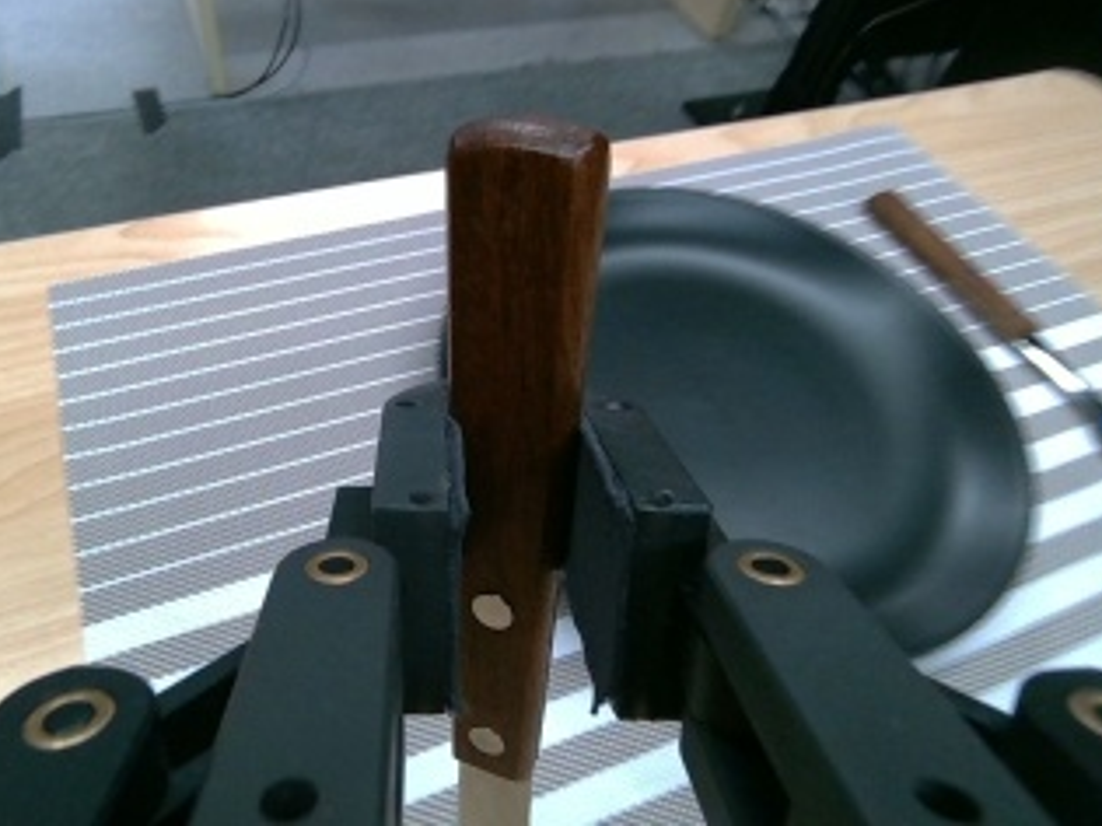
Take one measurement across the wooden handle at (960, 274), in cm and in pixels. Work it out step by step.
Physical span ≈ 9.5 cm
Edge pixels: (877, 197), (1028, 338)
Span in pixels = √((1028 − 877)² + (338 − 197)²) = 207 px
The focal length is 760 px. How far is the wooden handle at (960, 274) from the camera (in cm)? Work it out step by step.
Distance from the camera = focal length × physical span ÷ span in pixels = 760 × 9.5 ÷ 207 = 34.9 cm
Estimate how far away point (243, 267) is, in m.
0.327
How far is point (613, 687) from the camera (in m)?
0.080
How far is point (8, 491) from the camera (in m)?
0.257
